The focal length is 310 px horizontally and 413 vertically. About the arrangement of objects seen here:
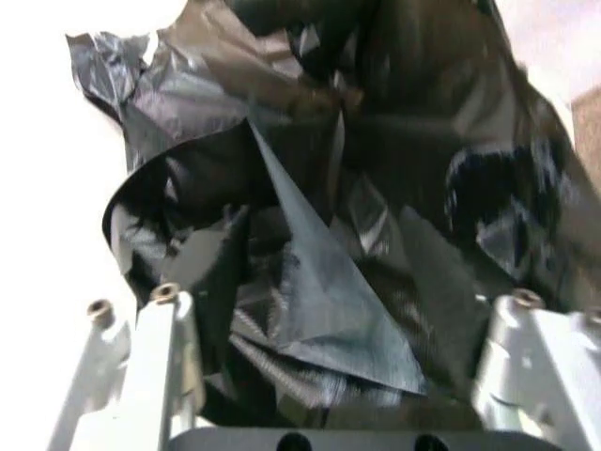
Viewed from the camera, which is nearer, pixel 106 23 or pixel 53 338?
pixel 53 338

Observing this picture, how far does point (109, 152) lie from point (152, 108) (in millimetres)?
116

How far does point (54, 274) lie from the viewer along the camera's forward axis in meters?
0.215

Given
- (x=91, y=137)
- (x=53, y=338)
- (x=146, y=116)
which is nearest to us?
(x=146, y=116)

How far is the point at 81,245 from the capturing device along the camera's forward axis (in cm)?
22.7

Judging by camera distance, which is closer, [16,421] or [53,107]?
[16,421]

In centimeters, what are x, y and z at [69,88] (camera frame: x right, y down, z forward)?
(-19.0, -8.6, 25.0)

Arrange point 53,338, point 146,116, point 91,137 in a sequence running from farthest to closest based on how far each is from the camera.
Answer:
point 91,137, point 53,338, point 146,116

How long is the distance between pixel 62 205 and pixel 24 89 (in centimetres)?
7.6

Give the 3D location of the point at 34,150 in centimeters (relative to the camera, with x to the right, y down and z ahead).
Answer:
(-19.9, -4.3, 22.8)

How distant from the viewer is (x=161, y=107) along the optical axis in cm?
16.6

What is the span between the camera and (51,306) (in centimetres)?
21.0

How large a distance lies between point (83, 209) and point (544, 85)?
0.735m

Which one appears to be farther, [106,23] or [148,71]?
[106,23]

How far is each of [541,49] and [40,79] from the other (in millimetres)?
736

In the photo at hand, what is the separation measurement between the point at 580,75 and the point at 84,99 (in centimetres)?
76.7

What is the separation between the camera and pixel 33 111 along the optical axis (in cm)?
23.4

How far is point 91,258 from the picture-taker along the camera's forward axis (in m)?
0.228

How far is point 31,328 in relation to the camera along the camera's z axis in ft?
0.662

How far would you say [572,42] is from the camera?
53.1 centimetres

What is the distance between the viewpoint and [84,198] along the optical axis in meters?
0.236

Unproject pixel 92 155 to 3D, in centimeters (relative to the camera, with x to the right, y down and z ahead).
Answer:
(-16.8, -4.4, 24.6)
